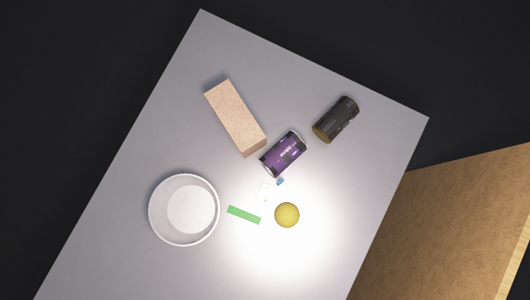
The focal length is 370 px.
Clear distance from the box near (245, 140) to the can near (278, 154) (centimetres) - 1.9 centimeters
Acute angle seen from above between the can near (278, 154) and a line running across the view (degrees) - 43°
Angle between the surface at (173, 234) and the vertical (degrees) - 19°
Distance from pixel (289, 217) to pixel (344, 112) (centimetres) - 30.2 centimeters
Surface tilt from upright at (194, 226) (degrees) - 90°
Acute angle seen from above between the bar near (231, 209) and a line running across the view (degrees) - 22°
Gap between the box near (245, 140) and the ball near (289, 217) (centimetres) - 15.3 centimeters
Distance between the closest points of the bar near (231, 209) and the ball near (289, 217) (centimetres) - 3.7 centimeters
